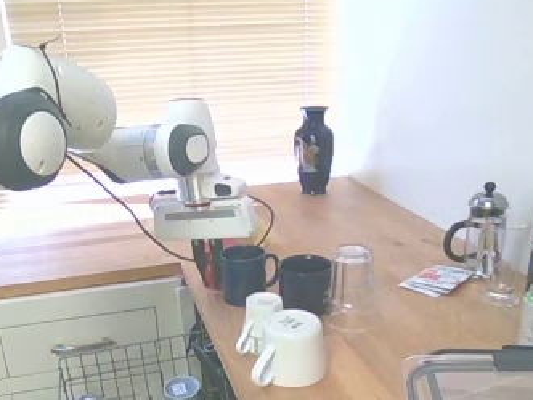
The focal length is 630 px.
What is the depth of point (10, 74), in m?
0.73
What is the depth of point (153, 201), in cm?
120.8
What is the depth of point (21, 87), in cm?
72.8
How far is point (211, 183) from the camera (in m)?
1.12
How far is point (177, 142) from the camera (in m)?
1.02
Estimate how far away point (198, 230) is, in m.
1.18
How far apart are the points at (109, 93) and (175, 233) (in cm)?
39.1
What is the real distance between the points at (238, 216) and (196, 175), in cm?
10.4
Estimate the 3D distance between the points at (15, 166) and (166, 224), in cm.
55.2
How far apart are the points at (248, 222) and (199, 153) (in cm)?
15.7
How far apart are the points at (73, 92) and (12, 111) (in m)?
0.14
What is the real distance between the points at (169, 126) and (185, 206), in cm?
18.0
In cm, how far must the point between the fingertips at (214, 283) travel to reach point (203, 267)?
4.1
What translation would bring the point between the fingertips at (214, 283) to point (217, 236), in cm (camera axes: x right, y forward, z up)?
0.6, -5.0, 8.7
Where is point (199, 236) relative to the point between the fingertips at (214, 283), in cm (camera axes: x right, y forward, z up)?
-2.7, -4.4, 8.7
